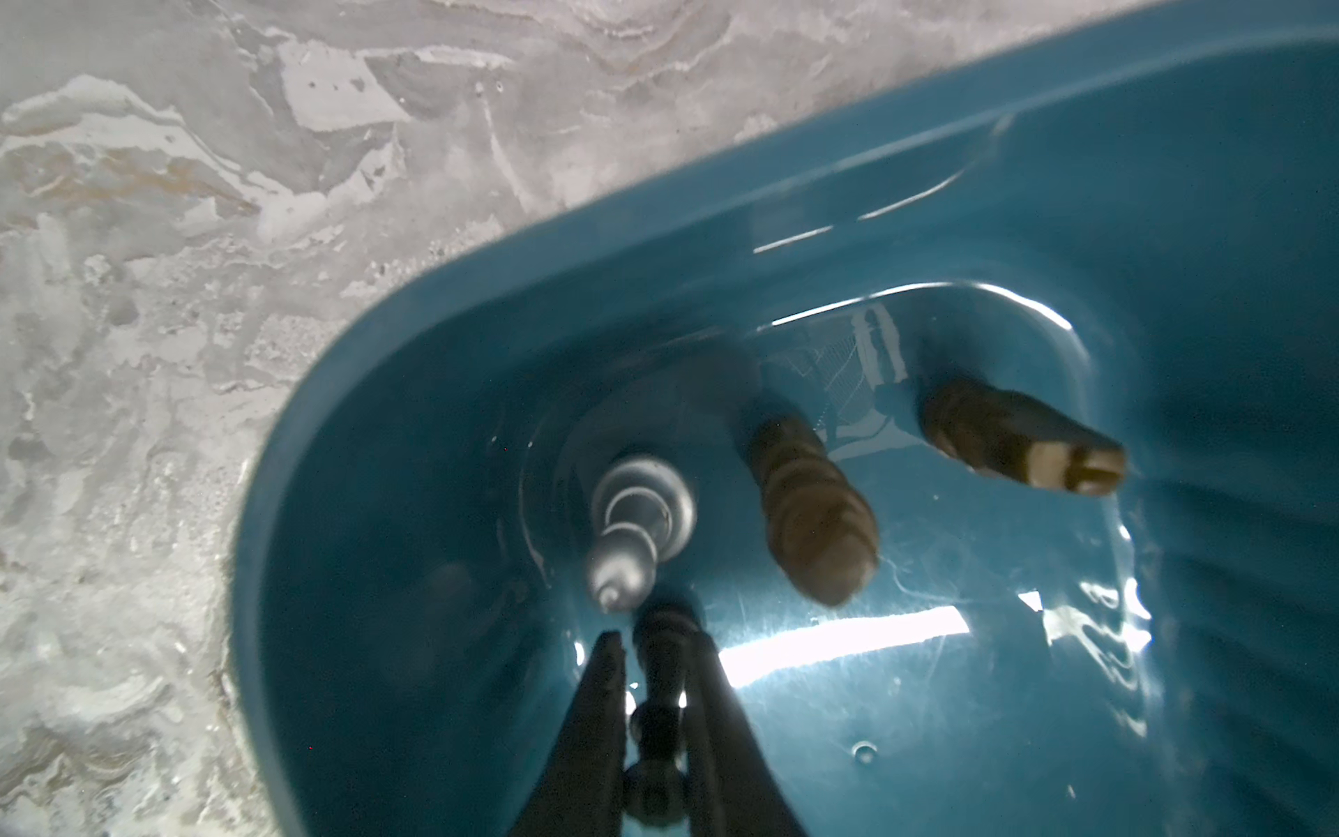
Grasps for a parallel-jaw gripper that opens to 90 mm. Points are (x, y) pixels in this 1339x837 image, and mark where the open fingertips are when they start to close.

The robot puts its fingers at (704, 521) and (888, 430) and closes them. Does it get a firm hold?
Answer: Yes

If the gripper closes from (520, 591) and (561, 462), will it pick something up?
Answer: No

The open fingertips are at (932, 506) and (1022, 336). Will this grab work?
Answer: Yes

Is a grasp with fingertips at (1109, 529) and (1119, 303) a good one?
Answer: No

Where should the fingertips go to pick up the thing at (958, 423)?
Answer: [[885, 417], [1080, 419]]

